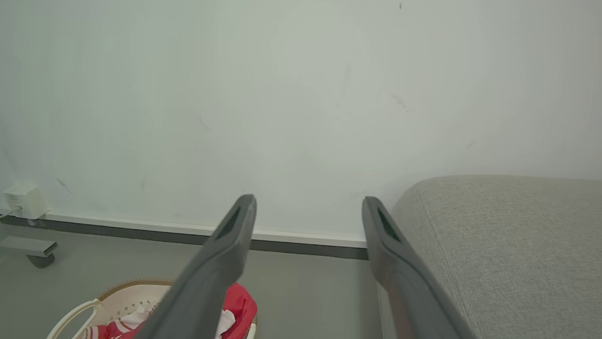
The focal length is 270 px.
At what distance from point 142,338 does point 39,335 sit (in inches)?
31.48

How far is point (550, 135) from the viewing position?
0.514 meters

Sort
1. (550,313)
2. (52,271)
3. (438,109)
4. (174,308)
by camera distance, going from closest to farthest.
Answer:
1. (174,308)
2. (550,313)
3. (438,109)
4. (52,271)

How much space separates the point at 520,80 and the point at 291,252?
660 millimetres

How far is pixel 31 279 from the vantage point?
687 mm

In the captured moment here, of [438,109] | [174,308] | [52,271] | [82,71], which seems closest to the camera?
[174,308]

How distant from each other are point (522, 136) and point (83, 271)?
1117 mm

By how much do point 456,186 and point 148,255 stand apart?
2.623 ft

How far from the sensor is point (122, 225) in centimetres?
79.8

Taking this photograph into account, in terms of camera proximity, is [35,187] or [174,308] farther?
[35,187]

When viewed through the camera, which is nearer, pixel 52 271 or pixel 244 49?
pixel 244 49

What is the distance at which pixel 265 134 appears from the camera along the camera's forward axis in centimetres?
61.5

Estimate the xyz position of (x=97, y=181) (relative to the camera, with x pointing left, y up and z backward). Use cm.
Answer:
(57.0, -3.3, -75.4)

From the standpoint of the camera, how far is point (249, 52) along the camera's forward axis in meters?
0.545

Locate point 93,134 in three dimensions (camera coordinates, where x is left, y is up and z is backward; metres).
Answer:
(0.524, 0.089, -0.687)

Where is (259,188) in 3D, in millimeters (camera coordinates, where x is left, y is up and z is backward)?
(106, -49, -682)

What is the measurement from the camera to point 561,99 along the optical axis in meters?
0.483

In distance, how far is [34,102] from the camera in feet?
2.205

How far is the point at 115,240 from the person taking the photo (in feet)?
2.690

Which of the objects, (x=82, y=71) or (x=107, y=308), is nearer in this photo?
(x=107, y=308)

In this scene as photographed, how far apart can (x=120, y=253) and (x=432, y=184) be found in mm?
844

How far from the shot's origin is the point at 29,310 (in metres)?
0.603

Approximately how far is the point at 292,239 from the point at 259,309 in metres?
0.196
